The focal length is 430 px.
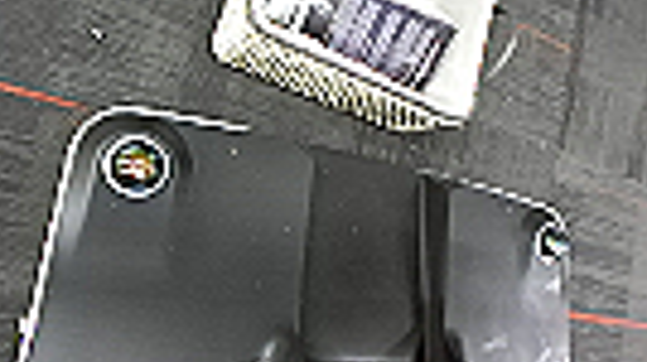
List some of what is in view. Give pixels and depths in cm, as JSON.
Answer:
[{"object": "small cream-white woven basket", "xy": [321, 79], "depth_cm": 66.4}, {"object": "dark grey carpet floor", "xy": [31, 55], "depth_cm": 58.7}]

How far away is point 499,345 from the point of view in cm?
54.8

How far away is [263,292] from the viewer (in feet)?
1.402

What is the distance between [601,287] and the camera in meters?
1.106

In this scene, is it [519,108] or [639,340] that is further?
[639,340]

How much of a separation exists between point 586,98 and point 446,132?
457 millimetres

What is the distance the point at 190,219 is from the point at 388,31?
0.453 meters

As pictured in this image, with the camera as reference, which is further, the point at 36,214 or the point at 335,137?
the point at 335,137

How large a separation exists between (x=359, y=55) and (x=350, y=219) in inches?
11.97

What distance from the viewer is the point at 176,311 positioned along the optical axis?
389mm

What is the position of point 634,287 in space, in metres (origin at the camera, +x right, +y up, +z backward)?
(0.851, -0.291, -1.167)

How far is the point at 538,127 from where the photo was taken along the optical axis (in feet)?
3.321

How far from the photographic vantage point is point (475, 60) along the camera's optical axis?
0.703m

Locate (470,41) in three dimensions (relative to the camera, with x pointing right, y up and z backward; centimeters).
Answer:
(24.3, 23.0, -72.0)

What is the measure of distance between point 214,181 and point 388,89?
1.069 ft

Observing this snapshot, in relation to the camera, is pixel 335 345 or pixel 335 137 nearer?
pixel 335 345

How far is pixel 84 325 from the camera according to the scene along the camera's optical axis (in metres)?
0.356

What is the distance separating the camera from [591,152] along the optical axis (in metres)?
1.091
